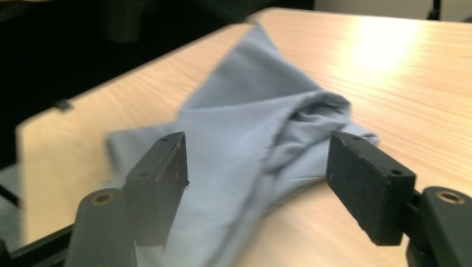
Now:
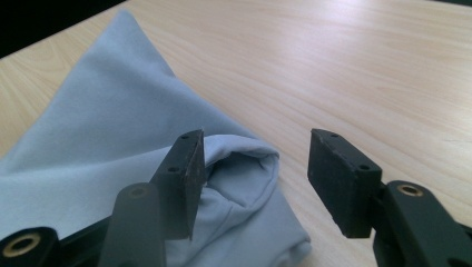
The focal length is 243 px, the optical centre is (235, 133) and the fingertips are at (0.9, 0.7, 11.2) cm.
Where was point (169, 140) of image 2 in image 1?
[278, 96]
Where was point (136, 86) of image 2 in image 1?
[265, 62]
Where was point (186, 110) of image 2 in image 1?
[291, 78]
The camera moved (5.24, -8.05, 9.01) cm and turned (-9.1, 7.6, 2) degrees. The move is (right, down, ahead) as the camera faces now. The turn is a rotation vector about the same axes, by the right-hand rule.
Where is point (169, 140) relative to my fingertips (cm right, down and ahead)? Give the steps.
Same point in image 1: (278, 96)
Lens distortion: small
Corrected for the turn = (278, 96) rotated by (9.1, -7.6, -2) degrees = (244, 55)
Shift in y = 55 - 140 = -85 px
Pixels from centre = 55 - 133 = -78 px
Depth = (focal length · move down - pixels from centre · move ahead) / shift = (243 · (-8.05) - (-78) · 9.01) / (-85) = (-1956.15 - (-702.78)) / (-85) = -1253.37 / (-85) = 14.7 cm
Right of the camera = (x - centre x) · depth / focal length = (169 - 235) · 14.7 / 243 = -4.0 cm
Down from the camera = (y - centre y) · depth / focal length = (140 - 133) · 14.7 / 243 = 0.4 cm
From the fingertips = (right, down, depth) - fingertips = (-4.0, 0.4, 14.7) - (0.9, 0.7, 11.2) = (-4.9, -0.3, 3.5) cm
Would closing now pinch that exact spot? no
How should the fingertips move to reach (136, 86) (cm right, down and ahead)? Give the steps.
Same point in image 1: (265, 62)
Lens distortion: small
Corrected for the turn = (265, 62) rotated by (9.1, -7.6, -2) degrees = (230, 18)
Shift in x = 230 - 136 = 94 px
Pixels from centre = 230 - 235 = -5 px
Depth = (focal length · move right - pixels from centre · move ahead) / shift = (243 · 5.24 - (-5) · 9.01) / 94 = (1273.32 - (-45.05)) / 94 = 1318.37 / 94 = 14.0 cm
Right of the camera = (x - centre x) · depth / focal length = (136 - 235) · 14.0 / 243 = -5.7 cm
Down from the camera = (y - centre y) · depth / focal length = (86 - 133) · 14.0 / 243 = -2.7 cm
From the fingertips = (right, down, depth) - fingertips = (-5.7, -2.7, 14.0) - (0.9, 0.7, 11.2) = (-6.6, -3.4, 2.8) cm
Would closing now pinch that exact spot? no
